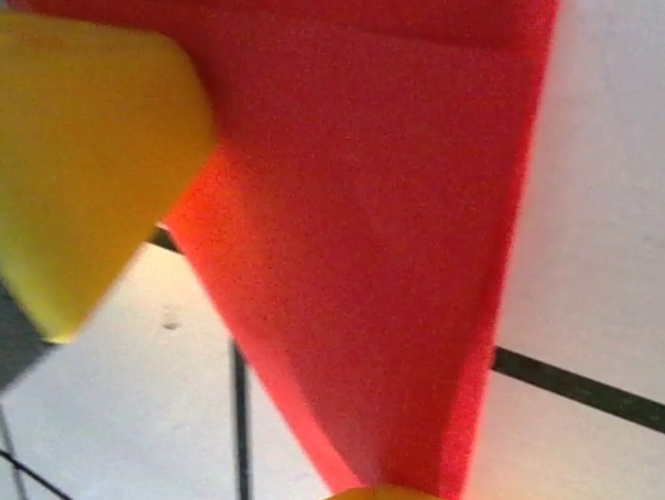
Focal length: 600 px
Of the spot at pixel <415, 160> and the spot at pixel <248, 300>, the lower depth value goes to the spot at pixel <415, 160>.
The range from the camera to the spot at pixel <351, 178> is 79 mm.
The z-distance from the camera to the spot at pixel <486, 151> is 68 mm.
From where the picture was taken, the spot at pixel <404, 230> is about 74 mm away.
